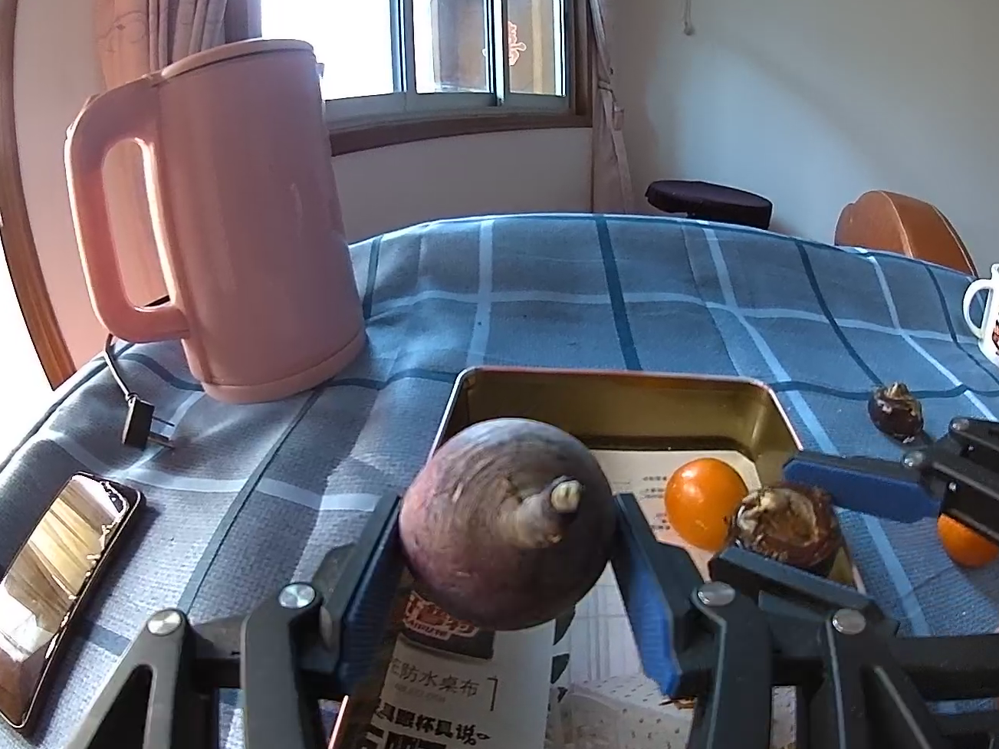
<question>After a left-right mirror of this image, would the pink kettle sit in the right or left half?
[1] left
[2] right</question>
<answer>2</answer>
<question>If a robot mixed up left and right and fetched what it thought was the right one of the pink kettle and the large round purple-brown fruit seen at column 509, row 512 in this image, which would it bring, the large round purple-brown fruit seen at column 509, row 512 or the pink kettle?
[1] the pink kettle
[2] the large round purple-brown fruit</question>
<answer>1</answer>
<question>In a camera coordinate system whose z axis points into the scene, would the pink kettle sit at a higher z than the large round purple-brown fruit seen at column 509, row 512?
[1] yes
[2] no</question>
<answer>1</answer>
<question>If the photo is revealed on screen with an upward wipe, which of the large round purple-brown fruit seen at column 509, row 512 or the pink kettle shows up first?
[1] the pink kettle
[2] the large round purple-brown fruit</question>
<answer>2</answer>
